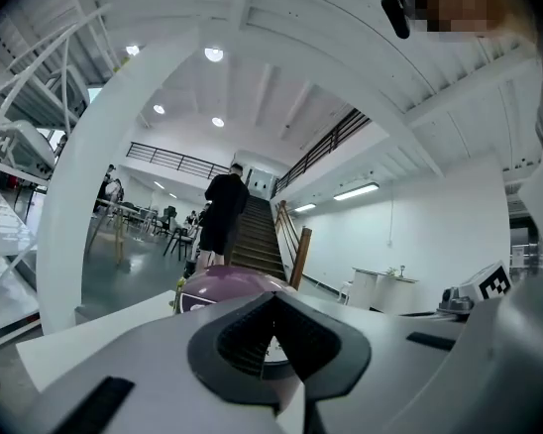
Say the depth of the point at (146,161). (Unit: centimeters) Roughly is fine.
534
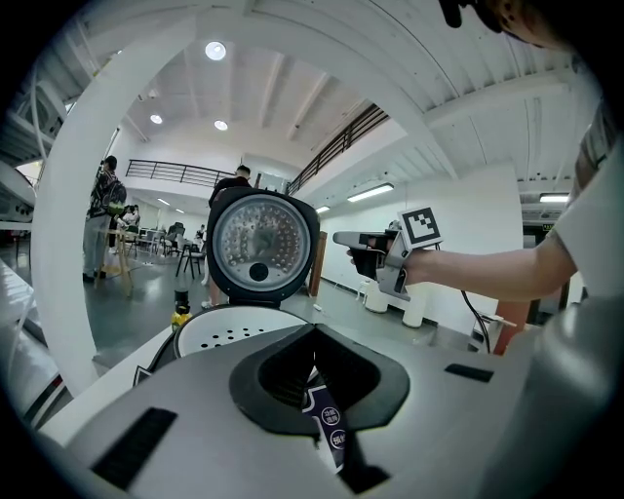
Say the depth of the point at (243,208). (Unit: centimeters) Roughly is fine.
30
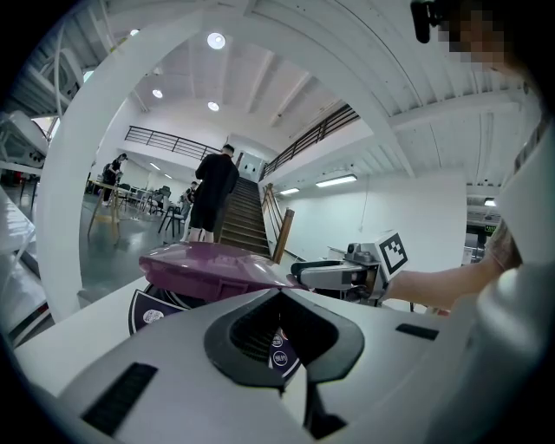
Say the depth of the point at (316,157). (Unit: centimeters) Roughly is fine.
248
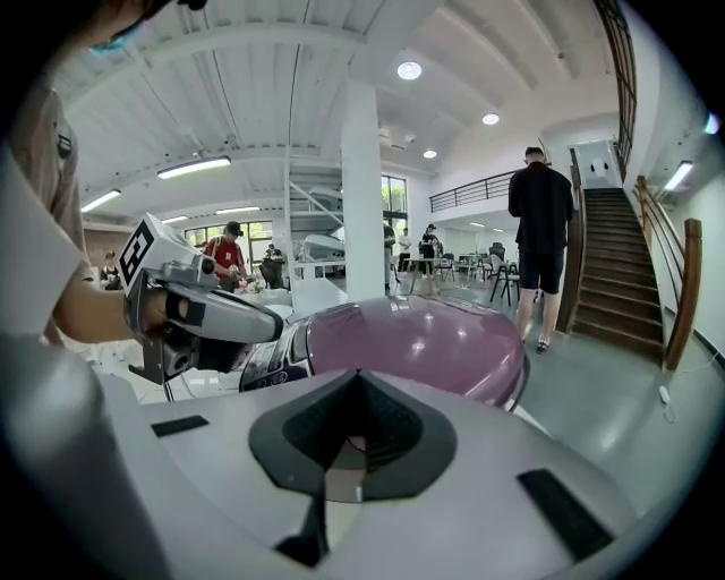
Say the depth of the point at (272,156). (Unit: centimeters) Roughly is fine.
213
